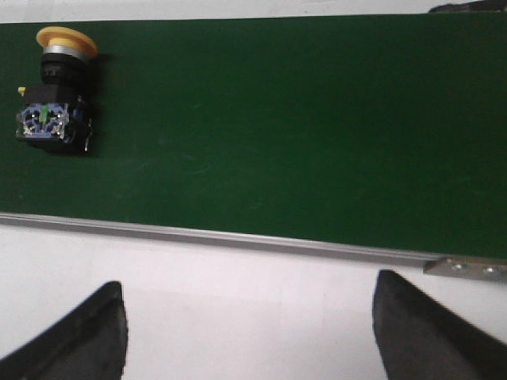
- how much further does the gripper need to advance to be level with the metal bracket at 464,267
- 9.3 cm along the approach axis.
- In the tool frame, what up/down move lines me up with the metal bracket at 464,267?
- You'd move 4.2 cm down.
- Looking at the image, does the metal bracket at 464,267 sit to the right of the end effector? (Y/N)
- Y
